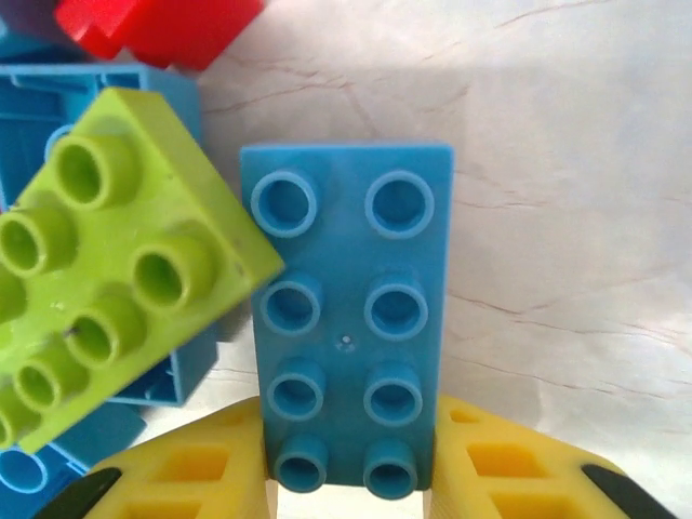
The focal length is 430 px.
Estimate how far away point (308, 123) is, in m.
0.09
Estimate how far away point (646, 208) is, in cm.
8.7
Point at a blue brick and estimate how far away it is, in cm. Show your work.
Position in the image: (346, 314)
Endpoints: (253, 322), (442, 322)
Span in the image = 442 - 253 = 189 px
Actual span: about 3.1 cm
Distance from the camera = focal length * actual span / span in the image = 430 * 3.1 / 189 = 7.1 cm
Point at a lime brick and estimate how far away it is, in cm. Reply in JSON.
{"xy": [97, 292], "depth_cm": 6.4}
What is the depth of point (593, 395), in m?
0.10
